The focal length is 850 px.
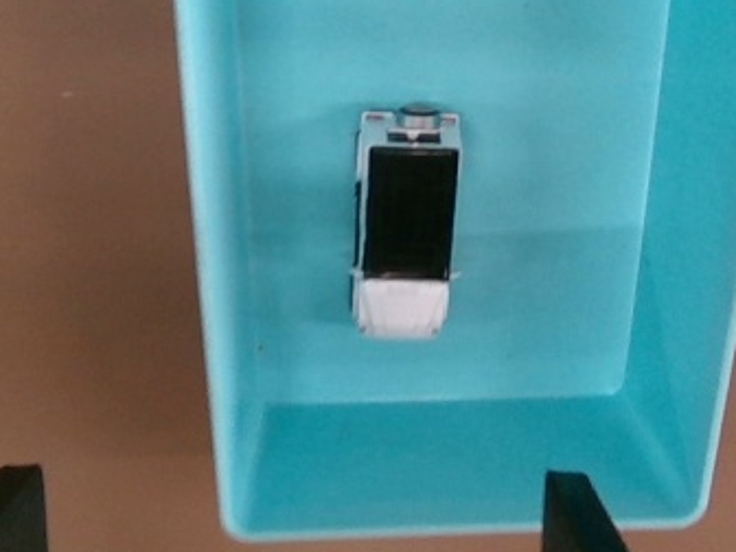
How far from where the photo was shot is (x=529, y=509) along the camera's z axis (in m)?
0.45

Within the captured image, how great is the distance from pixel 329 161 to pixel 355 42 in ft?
0.21

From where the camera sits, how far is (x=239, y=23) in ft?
1.35

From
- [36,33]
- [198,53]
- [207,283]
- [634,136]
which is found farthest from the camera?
[634,136]

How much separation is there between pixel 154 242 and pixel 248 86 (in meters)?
0.10

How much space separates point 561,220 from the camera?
46.6 cm

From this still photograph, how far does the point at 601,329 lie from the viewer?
49.9cm

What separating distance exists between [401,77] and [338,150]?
51 millimetres

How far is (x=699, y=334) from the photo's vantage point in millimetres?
416

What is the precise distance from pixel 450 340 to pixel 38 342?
0.775 feet

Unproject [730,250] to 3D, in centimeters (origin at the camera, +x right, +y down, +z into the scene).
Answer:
(16.1, -1.2, 37.9)

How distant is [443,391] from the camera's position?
0.52 meters

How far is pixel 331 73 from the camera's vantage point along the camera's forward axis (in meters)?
0.42

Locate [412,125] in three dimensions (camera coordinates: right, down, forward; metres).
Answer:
(0.022, -0.074, 0.411)

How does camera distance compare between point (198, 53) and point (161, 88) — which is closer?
point (198, 53)

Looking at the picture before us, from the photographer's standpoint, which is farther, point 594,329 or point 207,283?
point 594,329

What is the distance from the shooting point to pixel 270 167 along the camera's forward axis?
447mm

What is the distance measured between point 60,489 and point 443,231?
0.30 meters

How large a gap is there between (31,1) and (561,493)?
367 millimetres

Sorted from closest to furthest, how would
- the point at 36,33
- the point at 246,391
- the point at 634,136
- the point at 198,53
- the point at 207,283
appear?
the point at 198,53 → the point at 207,283 → the point at 36,33 → the point at 634,136 → the point at 246,391

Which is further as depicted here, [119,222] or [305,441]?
[305,441]

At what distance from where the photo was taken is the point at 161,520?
1.804ft

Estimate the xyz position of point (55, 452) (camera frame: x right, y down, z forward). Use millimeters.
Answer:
(-189, 106, 523)
